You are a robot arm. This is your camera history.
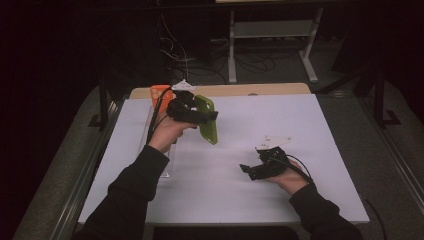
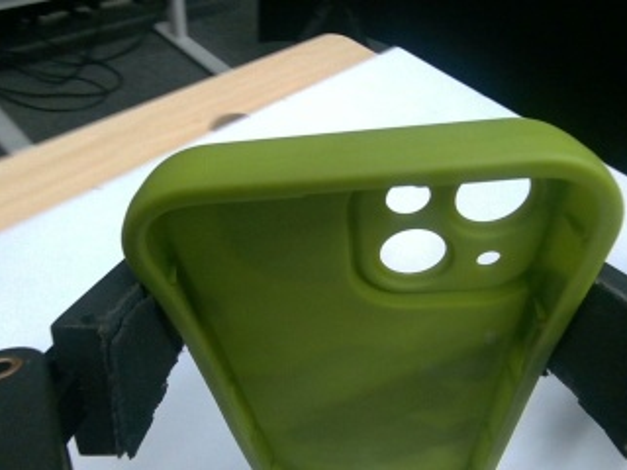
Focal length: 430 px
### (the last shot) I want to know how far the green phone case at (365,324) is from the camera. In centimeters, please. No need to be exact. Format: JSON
{"result_cm": 9}

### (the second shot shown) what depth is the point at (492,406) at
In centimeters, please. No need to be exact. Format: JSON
{"result_cm": 10}

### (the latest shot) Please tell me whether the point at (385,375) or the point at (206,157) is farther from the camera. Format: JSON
{"result": "point at (385,375)"}

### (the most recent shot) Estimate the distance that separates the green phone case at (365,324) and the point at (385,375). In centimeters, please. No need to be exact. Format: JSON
{"result_cm": 2}

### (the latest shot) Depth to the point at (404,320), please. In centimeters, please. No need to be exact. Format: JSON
{"result_cm": 9}

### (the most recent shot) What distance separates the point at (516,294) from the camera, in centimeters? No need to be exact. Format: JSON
{"result_cm": 8}

